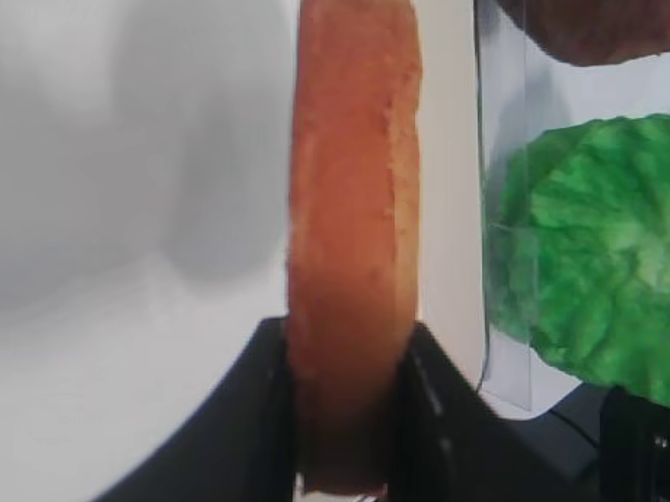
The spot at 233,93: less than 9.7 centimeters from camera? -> No.
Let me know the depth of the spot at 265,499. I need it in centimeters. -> Roughly 8.2 centimeters.
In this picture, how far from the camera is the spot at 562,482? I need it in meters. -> Roughly 0.074 meters.
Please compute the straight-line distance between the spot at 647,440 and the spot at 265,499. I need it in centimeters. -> Roughly 40.9 centimeters.
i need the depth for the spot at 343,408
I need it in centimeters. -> Roughly 9.8 centimeters.
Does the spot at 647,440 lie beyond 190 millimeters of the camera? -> Yes.
